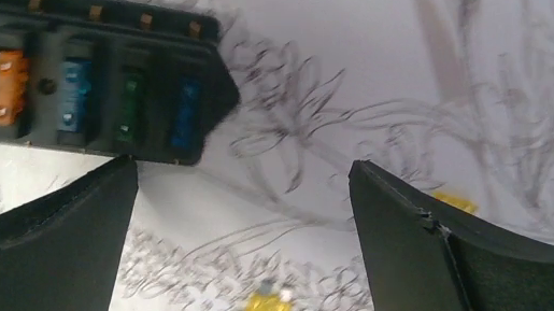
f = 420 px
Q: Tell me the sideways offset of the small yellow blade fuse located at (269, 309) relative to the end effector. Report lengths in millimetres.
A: 14 right
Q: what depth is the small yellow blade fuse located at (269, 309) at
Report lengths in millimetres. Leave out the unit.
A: 177
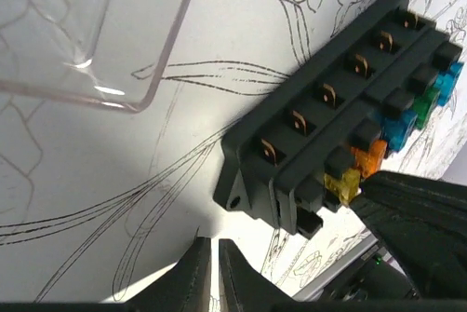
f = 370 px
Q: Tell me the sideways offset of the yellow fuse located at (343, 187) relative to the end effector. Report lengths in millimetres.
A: 51 right
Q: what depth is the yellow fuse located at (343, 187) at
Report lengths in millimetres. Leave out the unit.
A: 127
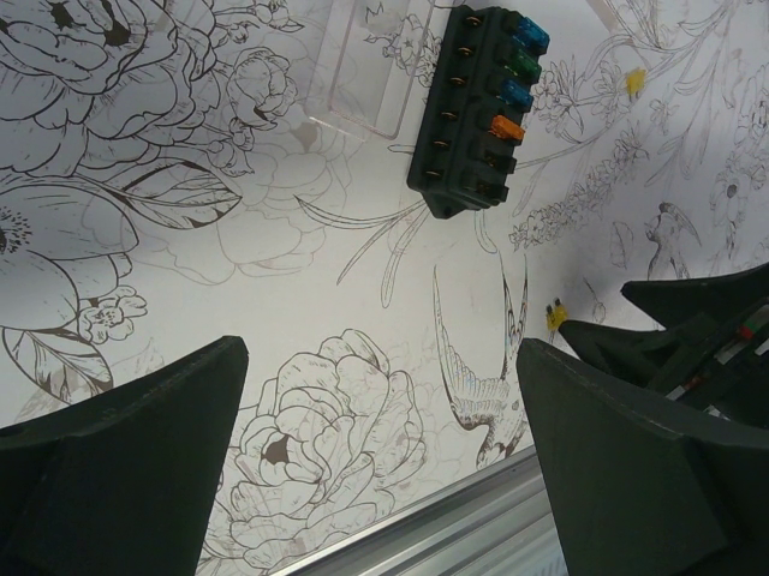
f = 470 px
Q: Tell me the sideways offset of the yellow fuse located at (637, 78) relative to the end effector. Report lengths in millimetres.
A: 193 right
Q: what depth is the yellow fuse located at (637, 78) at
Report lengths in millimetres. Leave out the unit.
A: 345
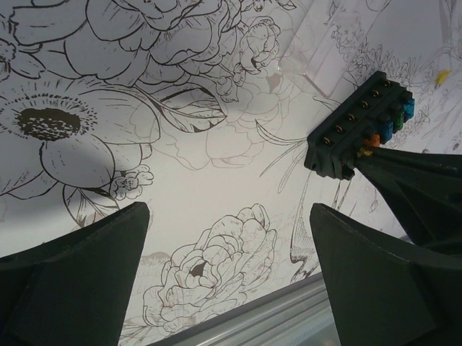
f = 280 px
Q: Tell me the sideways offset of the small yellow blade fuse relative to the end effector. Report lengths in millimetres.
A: 259 right
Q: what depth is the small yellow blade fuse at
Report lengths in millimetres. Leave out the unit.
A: 333
